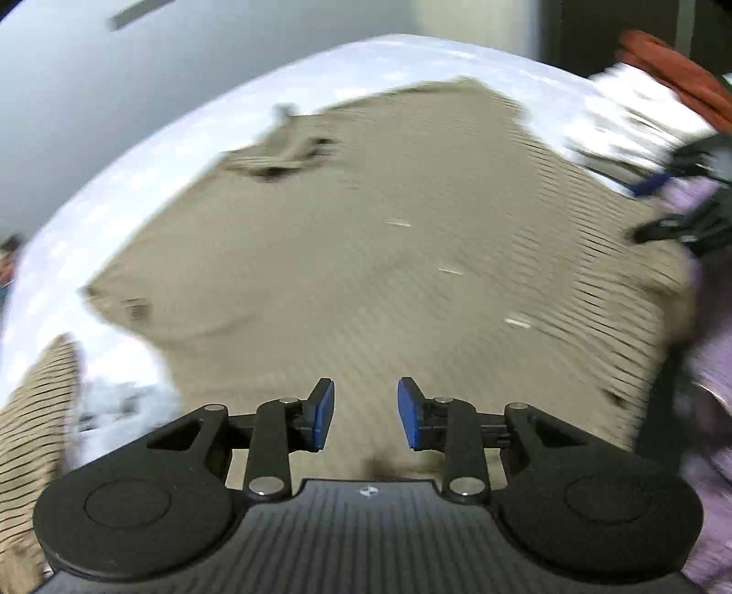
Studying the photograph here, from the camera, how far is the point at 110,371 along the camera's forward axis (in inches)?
13.79

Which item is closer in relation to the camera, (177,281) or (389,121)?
(177,281)

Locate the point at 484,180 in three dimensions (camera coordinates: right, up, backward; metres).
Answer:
(0.150, 0.183, -0.385)

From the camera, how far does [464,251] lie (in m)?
0.339

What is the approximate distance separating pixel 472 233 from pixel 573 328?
0.479 feet

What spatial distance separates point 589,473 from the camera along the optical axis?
5.9 cm

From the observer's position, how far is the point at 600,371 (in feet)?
0.814

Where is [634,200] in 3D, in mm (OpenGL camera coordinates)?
(369, 173, -340)

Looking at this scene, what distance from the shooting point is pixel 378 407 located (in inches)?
10.66

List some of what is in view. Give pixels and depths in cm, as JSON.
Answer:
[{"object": "pale lavender bed sheet", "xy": [183, 151], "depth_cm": 64.9}]

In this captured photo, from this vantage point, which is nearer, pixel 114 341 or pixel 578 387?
pixel 578 387

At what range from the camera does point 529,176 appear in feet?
1.226

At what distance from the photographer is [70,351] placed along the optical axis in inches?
14.89

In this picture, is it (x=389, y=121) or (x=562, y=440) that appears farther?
(x=389, y=121)

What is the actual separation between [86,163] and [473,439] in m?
1.456

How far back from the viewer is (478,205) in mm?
366

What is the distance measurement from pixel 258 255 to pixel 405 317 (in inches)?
7.75

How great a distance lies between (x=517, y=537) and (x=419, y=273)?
304 mm
